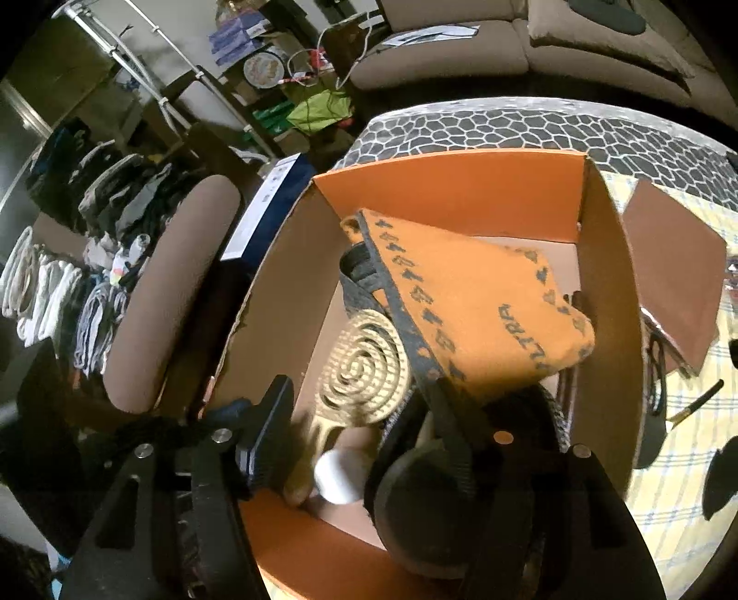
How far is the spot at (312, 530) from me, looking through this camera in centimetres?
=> 16.5
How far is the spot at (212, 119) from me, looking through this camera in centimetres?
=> 110.3
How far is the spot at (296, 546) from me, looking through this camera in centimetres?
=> 13.6
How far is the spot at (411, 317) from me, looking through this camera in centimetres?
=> 15.4
